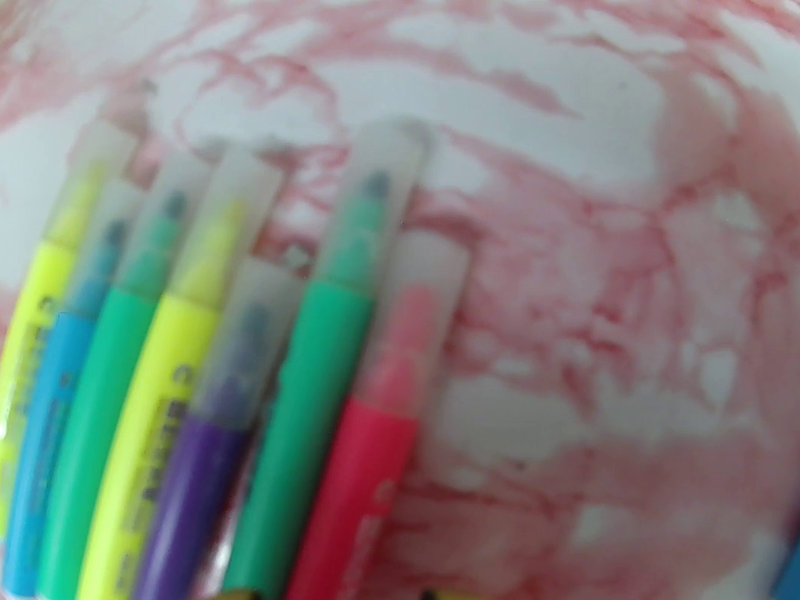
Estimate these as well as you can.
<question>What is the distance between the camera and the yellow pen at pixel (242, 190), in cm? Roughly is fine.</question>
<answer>11 cm.</answer>
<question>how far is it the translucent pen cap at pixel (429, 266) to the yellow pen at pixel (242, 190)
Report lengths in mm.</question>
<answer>46 mm.</answer>
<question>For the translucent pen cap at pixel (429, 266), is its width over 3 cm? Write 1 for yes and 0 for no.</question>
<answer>0</answer>
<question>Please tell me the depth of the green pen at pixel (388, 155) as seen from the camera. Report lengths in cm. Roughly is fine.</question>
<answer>11 cm.</answer>
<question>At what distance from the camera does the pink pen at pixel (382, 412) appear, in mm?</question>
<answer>99 mm.</answer>
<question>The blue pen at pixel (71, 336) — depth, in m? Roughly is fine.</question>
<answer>0.11 m.</answer>
